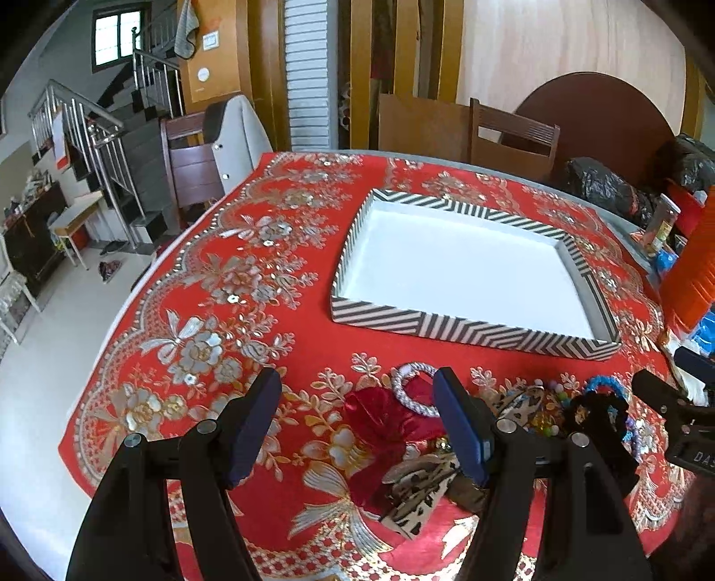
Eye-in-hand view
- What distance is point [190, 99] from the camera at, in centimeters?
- around 83.5 centimeters
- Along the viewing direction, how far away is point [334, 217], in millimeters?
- around 396 millimeters
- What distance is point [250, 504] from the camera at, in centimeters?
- around 14.7 centimeters
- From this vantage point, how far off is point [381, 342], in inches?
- around 9.9 inches
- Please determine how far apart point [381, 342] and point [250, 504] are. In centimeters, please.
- around 18.0 centimeters
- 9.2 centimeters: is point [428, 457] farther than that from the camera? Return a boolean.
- true
